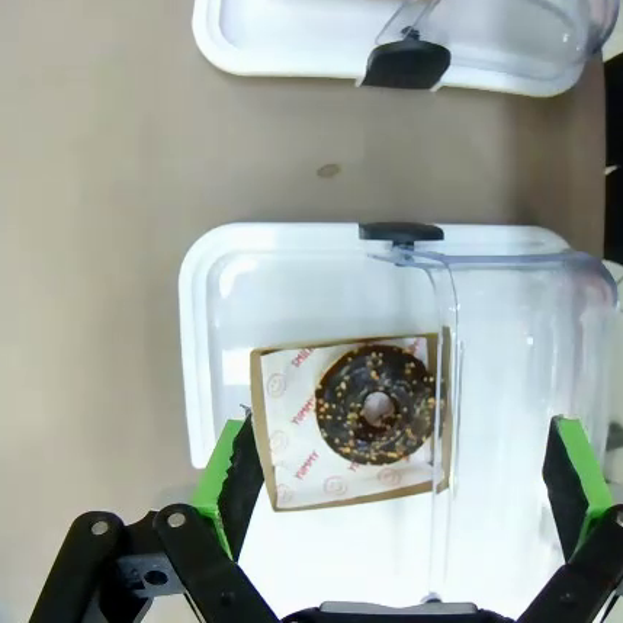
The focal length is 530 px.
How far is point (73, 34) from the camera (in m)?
0.33
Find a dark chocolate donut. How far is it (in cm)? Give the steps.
Location: (376, 397)
Endpoints: (317, 404), (434, 404)
Apparent size = 434 − 317 = 117 px
Physical size ≈ 8.8 cm
Depth = focal length × physical size / apparent size = 530 × 8.8 / 117 = 39.9 cm
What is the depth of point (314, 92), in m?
0.37
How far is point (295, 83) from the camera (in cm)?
37.0
